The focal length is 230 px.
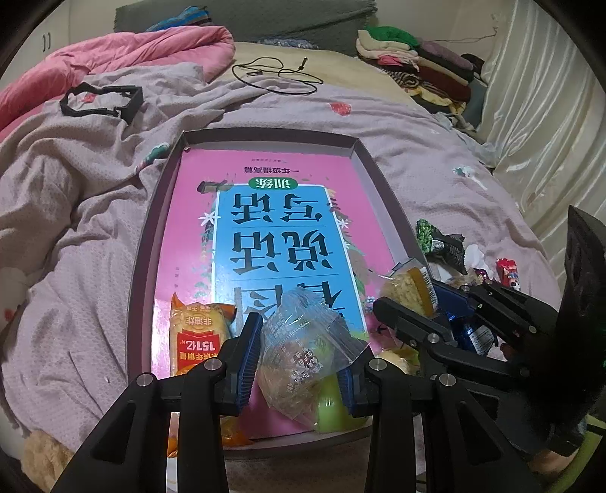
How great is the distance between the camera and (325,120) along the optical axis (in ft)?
1.105

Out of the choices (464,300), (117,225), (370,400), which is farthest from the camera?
(117,225)

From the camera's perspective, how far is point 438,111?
119.8cm

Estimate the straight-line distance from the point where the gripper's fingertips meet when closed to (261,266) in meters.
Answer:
0.067

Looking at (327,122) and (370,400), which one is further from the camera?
(327,122)

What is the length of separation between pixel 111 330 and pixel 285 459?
0.161 metres

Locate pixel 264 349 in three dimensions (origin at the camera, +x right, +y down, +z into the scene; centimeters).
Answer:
(-1.5, 4.0, 9.8)

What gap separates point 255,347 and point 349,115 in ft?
1.471

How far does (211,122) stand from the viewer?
28.3cm

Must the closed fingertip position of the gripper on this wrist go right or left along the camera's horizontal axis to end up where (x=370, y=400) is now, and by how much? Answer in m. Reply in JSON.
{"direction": "right", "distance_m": 0.024}

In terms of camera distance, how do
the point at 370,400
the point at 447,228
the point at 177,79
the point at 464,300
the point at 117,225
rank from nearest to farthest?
the point at 370,400, the point at 464,300, the point at 117,225, the point at 447,228, the point at 177,79

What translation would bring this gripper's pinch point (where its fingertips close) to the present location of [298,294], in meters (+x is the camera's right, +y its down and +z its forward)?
(0.001, -0.018, -0.020)

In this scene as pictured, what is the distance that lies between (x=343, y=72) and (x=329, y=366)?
3.453ft

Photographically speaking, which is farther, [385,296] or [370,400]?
[385,296]

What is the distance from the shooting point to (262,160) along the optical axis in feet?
0.825

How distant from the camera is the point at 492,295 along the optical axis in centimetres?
12.7

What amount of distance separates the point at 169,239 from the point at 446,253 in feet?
0.864

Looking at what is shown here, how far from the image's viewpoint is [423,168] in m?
0.323

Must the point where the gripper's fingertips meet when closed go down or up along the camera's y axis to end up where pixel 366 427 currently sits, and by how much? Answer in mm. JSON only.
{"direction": "down", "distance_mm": 73}

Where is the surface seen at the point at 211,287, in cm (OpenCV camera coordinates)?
(-6.5, 2.1, 16.7)

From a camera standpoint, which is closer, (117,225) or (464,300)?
(464,300)

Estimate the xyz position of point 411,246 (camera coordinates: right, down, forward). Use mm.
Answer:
(105, -12, 197)

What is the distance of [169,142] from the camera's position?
214 mm

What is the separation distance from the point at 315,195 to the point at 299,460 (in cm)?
23.9

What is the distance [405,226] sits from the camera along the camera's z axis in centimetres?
20.6

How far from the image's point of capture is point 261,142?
0.259m

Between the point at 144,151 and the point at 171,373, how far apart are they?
0.247 m
